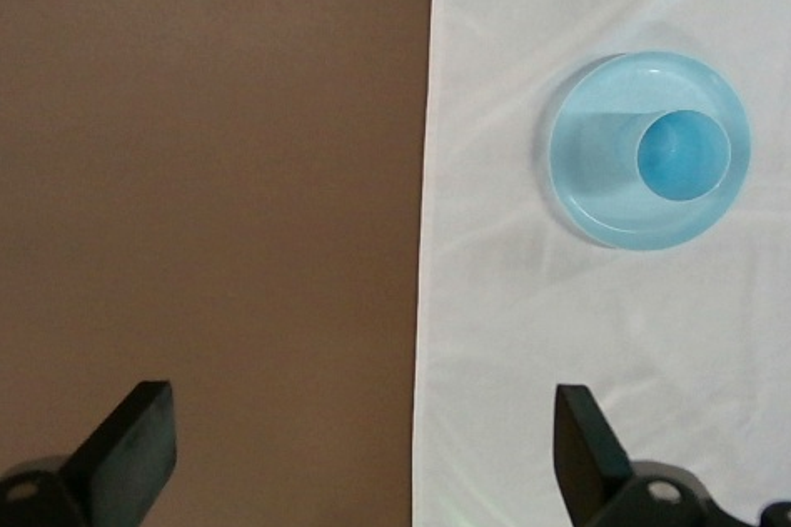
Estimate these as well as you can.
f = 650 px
The camera sees the blue plate located at column 626, row 215 at a depth of 23.9 inches.
The blue plate located at column 626, row 215 is approximately 7.3 inches in width.
